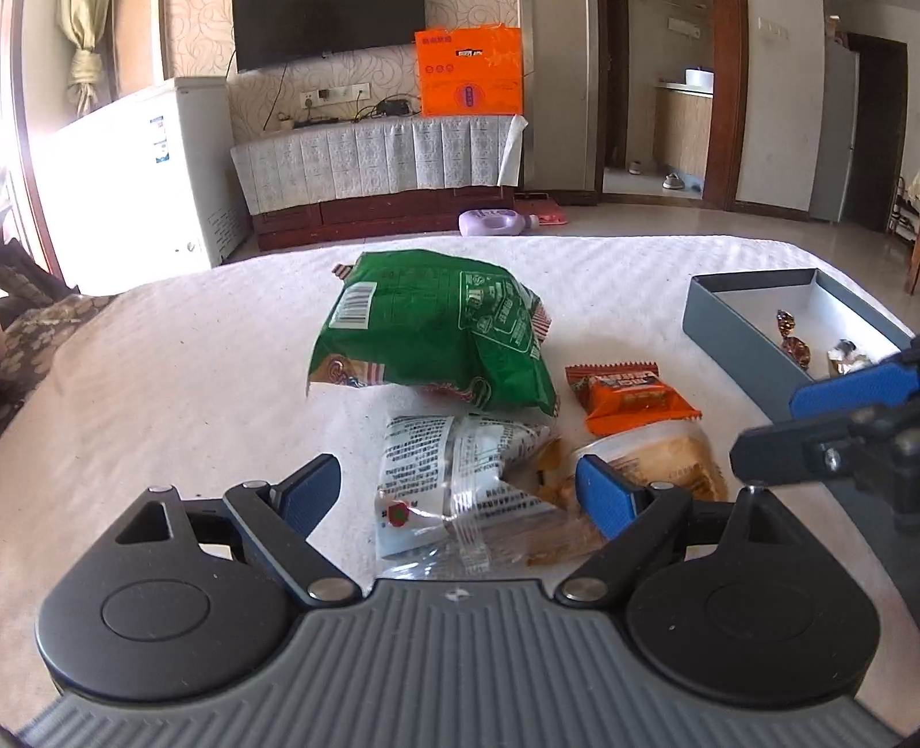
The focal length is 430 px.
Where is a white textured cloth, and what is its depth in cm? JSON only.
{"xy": [173, 374], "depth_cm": 26.6}
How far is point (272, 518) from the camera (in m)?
0.084
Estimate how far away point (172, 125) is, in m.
1.180
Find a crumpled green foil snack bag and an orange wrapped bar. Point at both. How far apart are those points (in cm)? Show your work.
Crumpled green foil snack bag: at (437, 328), depth ≈ 19.1 cm
Orange wrapped bar: at (633, 397), depth ≈ 18.8 cm
Difference across the image ≈ 9.6 cm
Depth difference = 19.1 - 18.8 = 0.3 cm
Total distance = sqrt(difference across the image^2 + depth difference^2) = sqrt(9.6^2 + 0.3^2) = 9.6 cm
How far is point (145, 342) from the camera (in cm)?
30.5
